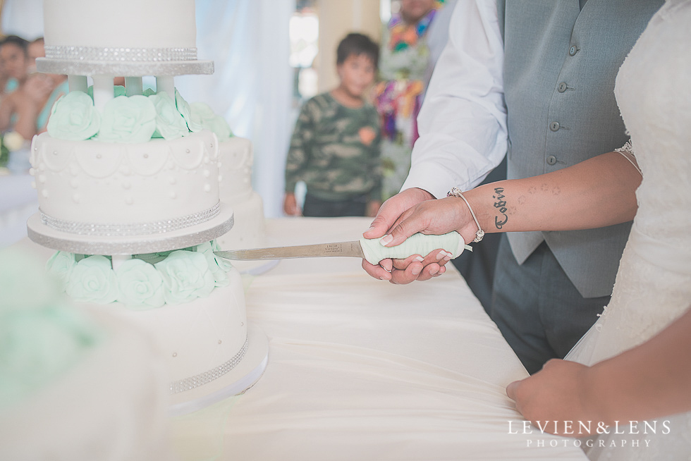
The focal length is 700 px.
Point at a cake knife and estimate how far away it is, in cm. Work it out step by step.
Pixel: (355, 248)
Endpoints: (216, 254), (467, 246)
Size in pixels = √((467 − 216)² + (254 − 246)²) = 251 px
Physical size ≈ 36.5 cm
Distance from the camera = focal length × physical size / size in pixels = 700 × 36.5 / 251 = 101.8 cm
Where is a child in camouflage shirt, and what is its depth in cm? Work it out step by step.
Pixel: (338, 141)
Endpoints: (324, 216), (359, 34)
Size in pixels = √((359 − 324)² + (216 − 34)²) = 185 px
Physical size ≈ 66.7 cm
Distance from the camera = focal length × physical size / size in pixels = 700 × 66.7 / 185 = 252.4 cm
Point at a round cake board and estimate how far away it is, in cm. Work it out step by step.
Pixel: (129, 241)
Endpoints: (32, 240), (229, 230)
Size in pixels = √((229 − 32)² + (240 − 230)²) = 197 px
Physical size ≈ 24.1 cm
Distance from the camera = focal length × physical size / size in pixels = 700 × 24.1 / 197 = 85.6 cm
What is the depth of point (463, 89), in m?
1.266
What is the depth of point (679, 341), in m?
0.698
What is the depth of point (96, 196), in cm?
84.1
